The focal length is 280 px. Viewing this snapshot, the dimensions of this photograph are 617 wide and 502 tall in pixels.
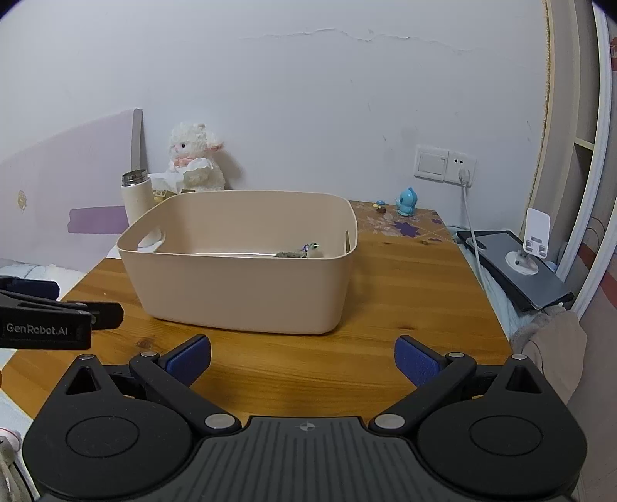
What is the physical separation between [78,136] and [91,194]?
0.22 metres

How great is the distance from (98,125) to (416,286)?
3.292 ft

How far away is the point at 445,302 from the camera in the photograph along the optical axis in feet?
1.35

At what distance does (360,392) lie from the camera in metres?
0.29

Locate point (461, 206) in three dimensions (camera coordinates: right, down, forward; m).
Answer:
(0.444, -0.187, 0.731)

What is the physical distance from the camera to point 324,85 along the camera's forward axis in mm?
609

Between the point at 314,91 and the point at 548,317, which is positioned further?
the point at 314,91

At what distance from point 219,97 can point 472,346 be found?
2.604 feet

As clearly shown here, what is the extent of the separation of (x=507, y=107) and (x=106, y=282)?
1028 millimetres

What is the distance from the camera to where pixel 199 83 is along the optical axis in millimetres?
626

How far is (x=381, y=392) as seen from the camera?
0.935ft

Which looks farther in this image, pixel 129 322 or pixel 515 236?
pixel 515 236

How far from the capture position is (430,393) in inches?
2.69

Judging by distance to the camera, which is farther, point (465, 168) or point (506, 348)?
point (465, 168)

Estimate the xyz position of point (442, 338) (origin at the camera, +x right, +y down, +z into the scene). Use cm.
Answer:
(18.2, 9.0, 34.9)

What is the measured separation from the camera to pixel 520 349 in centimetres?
43.6

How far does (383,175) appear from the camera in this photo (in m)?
0.72

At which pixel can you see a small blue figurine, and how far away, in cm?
(406, 201), 67.1 cm
